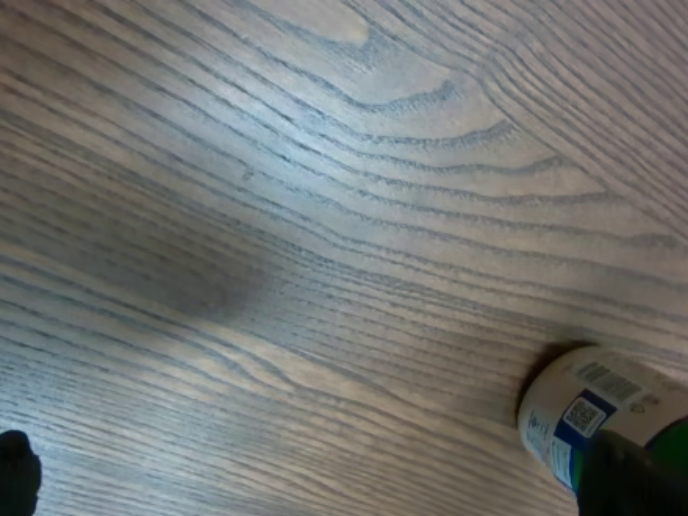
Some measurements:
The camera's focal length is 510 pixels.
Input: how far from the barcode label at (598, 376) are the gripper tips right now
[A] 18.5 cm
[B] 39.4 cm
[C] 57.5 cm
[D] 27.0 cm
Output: A
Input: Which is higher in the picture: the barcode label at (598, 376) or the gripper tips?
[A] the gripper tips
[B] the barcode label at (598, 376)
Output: B
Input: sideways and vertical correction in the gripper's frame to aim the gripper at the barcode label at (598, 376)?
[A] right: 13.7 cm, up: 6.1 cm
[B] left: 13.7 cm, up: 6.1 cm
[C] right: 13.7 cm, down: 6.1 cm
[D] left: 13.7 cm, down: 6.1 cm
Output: C
